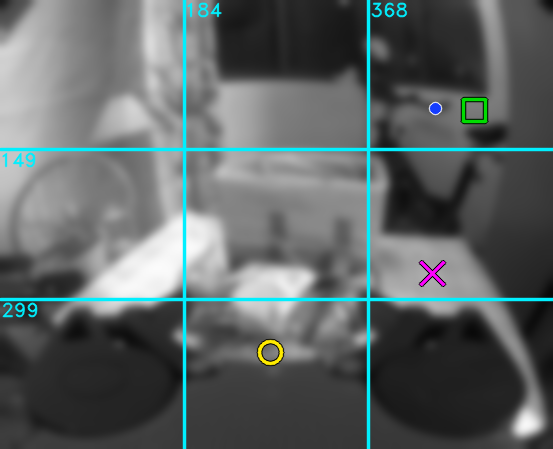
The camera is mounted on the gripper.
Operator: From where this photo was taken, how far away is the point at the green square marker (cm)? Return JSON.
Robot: {"answer_cm": 95.6}
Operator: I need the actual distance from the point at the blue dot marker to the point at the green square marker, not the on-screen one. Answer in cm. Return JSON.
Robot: {"answer_cm": 24.5}
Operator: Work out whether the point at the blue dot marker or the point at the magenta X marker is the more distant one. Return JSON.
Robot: {"answer": "point at the blue dot marker"}
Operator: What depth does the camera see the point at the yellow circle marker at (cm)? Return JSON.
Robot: {"answer_cm": 28.9}
